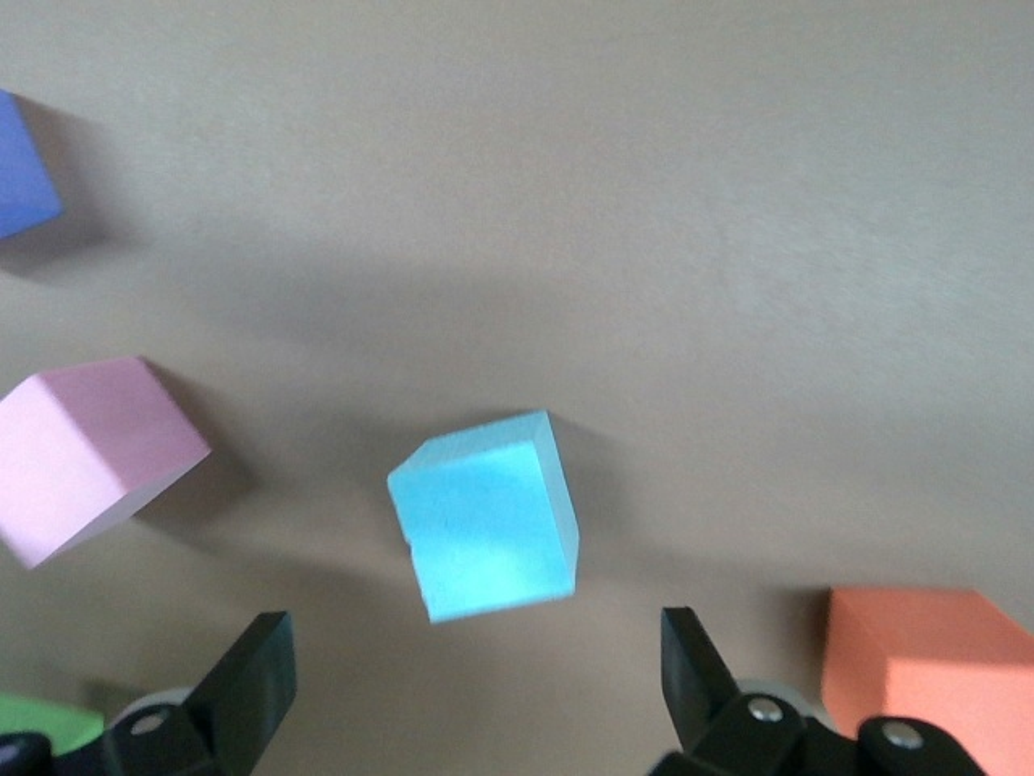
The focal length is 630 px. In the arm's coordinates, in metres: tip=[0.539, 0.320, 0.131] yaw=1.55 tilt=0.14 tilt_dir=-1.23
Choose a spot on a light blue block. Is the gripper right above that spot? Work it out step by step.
Light blue block: pixel (482, 501)
Going straight down, the gripper lands at: (514, 523)
Offset right in the image ≈ -0.011 m
Offset up in the image ≈ 0.008 m
Image right, in the arm's axes = (cos(yaw), sin(yaw)) = (cos(1.55), sin(1.55)) = (0.021, 1.000)
Image up, in the arm's axes = (-sin(yaw), cos(yaw)) = (-1.000, 0.021)
Move = offset right · image right + offset up · image up = -0.011 · (0.021, 1.000) + 0.008 · (-1.000, 0.021) = (-0.008, -0.011) m
Target = tip + move = (0.539, 0.320) + (-0.008, -0.011) = (0.531, 0.309) m
Distance to move = √((-0.008)² + (-0.011)²) = 0.014 m
Lined up (within 0.02 m)? 0.014 < 0.02, so yes
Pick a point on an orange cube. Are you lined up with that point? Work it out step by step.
Orange cube: pixel (942, 658)
Going straight down, the gripper lands at: (514, 523)
Offset right in the image ≈ 0.157 m
Offset up in the image ≈ -0.052 m
Image right, in the arm's axes = (cos(yaw), sin(yaw)) = (cos(1.55), sin(1.55)) = (0.021, 1.000)
Image up, in the arm's axes = (-sin(yaw), cos(yaw)) = (-1.000, 0.021)
Move = offset right · image right + offset up · image up = 0.157 · (0.021, 1.000) + (-0.052) · (-1.000, 0.021) = (0.055, 0.156) m
Target = tip + move = (0.539, 0.320) + (0.055, 0.156) = (0.594, 0.476) m
Distance to move = √(0.055² + 0.156²) = 0.165 m
Lined up (within 0.02 m)? 0.165 ≥ 0.02, so no
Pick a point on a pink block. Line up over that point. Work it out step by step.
Pink block: pixel (94, 437)
Going straight down, the gripper lands at: (514, 523)
Offset right in the image ≈ -0.178 m
Offset up in the image ≈ 0.026 m
Image right, in the arm's axes = (cos(yaw), sin(yaw)) = (cos(1.55), sin(1.55)) = (0.021, 1.000)
Image up, in the arm's axes = (-sin(yaw), cos(yaw)) = (-1.000, 0.021)
Move = offset right · image right + offset up · image up = -0.178 · (0.021, 1.000) + 0.026 · (-1.000, 0.021) = (-0.030, -0.177) m
Target = tip + move = (0.539, 0.320) + (-0.030, -0.177) = (0.509, 0.143) m
Distance to move = √((-0.030)² + (-0.177)²) = 0.180 m
Lined up before the move (within 0.02 m)? 0.180 ≥ 0.02, so no
